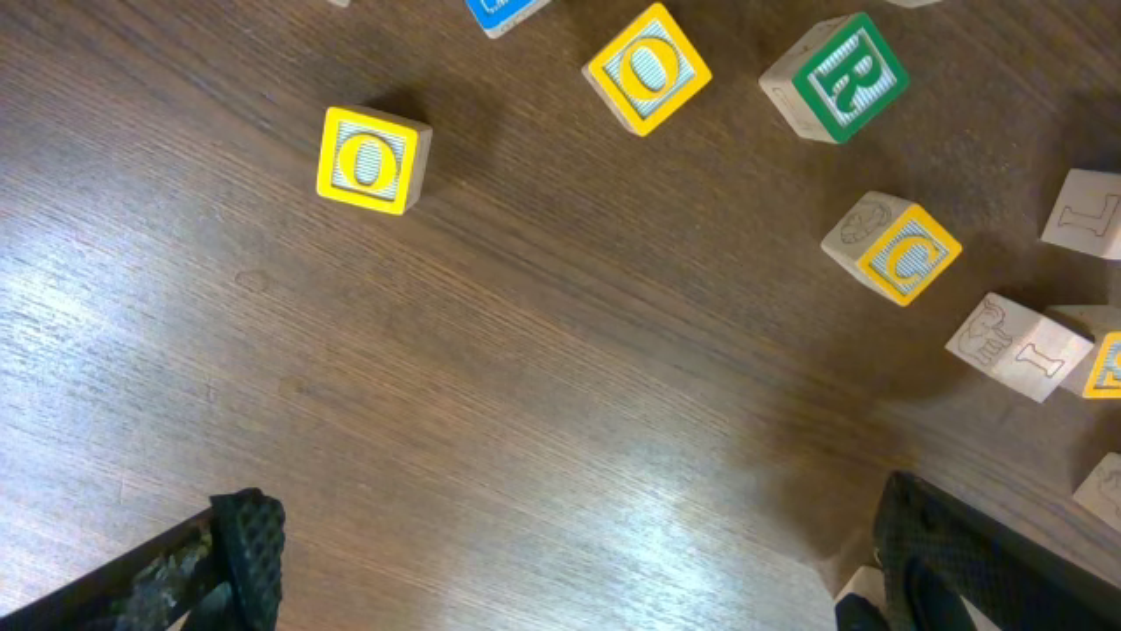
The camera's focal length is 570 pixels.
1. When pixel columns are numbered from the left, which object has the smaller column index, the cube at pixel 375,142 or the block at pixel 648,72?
The cube
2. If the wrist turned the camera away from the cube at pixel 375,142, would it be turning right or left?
Right
